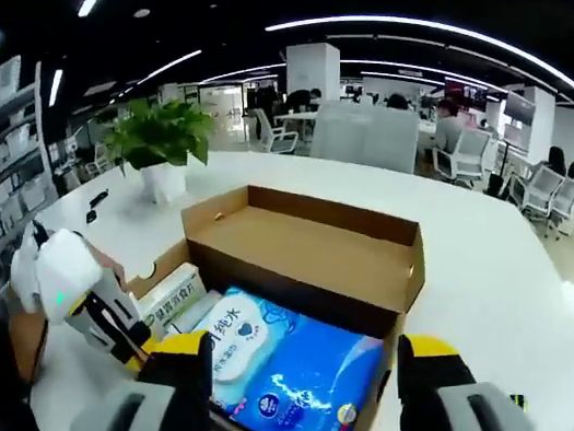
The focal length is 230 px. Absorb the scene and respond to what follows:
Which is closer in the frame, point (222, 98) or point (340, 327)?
point (340, 327)

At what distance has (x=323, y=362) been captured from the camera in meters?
0.173

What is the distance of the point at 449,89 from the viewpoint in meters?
2.121

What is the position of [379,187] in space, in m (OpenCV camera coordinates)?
(0.280, -0.088, 0.655)

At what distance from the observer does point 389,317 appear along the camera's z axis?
186 millimetres

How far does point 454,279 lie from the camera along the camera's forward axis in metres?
0.312

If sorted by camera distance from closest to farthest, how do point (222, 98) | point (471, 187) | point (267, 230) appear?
point (267, 230) → point (471, 187) → point (222, 98)

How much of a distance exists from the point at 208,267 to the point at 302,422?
22.8 centimetres

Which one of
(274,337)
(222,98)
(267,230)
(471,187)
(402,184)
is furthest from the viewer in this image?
(222,98)

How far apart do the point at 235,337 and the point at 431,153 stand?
2.738 metres

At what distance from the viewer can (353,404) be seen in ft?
0.440

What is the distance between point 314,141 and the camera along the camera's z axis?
3.215ft

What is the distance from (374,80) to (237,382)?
5.833 m

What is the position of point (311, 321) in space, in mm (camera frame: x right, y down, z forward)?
(24, 108, 219)

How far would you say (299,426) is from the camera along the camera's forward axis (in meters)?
0.121

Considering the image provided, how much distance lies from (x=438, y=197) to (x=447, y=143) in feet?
6.141

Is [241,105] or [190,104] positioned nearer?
[190,104]

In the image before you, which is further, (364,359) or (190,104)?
(190,104)

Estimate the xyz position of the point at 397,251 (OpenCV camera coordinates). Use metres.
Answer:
(0.152, 0.047, 0.288)

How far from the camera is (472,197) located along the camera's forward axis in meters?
0.602

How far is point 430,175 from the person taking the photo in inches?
85.62

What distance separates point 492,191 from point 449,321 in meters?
3.161

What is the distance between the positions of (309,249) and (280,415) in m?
0.197
